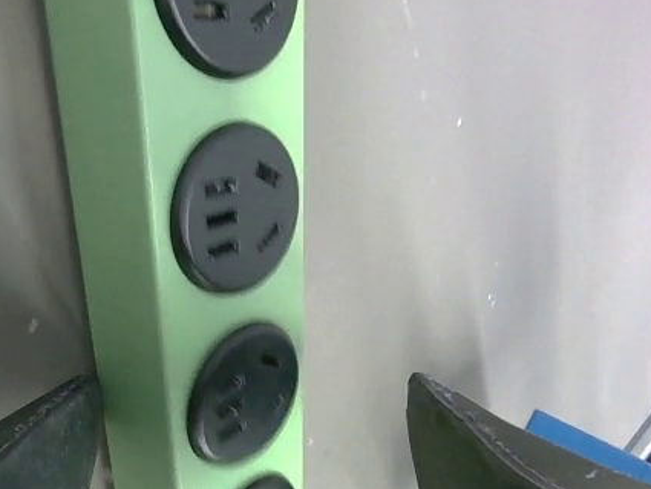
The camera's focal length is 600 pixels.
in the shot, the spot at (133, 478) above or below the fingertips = below
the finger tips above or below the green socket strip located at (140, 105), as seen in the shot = below
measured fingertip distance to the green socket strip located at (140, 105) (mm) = 74
